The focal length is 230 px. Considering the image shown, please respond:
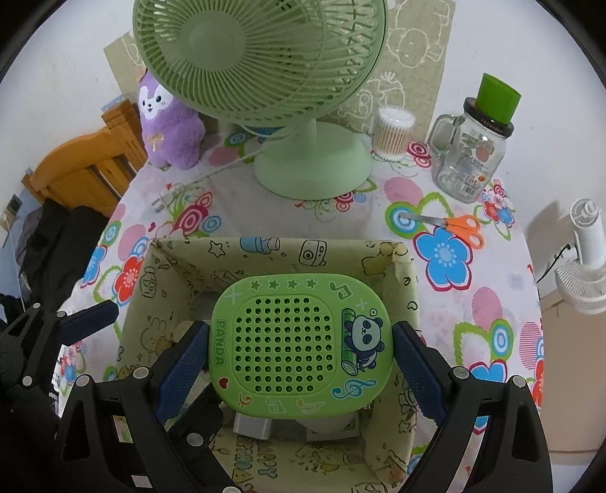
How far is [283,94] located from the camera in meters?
0.140

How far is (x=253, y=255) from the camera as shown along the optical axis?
0.499 feet

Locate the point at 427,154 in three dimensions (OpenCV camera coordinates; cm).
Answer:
(21.6, -18.1, 32.8)

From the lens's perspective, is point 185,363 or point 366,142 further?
point 366,142

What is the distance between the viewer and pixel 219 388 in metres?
0.094

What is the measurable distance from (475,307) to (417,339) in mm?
188

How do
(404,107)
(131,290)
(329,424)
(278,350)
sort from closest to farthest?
(278,350) → (329,424) → (131,290) → (404,107)

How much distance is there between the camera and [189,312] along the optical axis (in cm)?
20.1

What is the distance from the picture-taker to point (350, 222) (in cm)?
26.8

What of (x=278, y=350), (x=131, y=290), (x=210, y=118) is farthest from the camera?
(x=210, y=118)

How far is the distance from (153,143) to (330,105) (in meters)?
0.310

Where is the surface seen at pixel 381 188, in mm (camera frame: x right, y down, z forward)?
(108, -96, 291)

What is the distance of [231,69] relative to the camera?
116 millimetres

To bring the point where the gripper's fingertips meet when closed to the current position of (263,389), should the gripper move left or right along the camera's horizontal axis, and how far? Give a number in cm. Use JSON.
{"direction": "left", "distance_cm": 1.8}

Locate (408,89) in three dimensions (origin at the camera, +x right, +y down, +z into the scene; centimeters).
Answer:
(17.0, -26.8, 26.5)

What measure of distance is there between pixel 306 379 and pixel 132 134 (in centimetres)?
52.3

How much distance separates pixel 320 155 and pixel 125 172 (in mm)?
533

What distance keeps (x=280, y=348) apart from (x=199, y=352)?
0.039m

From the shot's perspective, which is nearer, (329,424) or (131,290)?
(329,424)

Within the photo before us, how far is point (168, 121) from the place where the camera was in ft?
0.886

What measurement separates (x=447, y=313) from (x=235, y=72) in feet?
0.949

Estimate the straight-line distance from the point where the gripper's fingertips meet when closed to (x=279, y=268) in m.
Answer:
0.048

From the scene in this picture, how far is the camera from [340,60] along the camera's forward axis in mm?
110

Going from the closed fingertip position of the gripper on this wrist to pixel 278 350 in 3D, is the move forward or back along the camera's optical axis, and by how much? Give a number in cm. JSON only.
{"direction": "back", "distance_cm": 2.5}

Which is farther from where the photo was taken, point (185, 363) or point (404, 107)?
point (404, 107)

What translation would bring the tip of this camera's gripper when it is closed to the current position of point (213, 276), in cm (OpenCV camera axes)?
(-7.1, -2.3, 4.7)

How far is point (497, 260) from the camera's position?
229mm
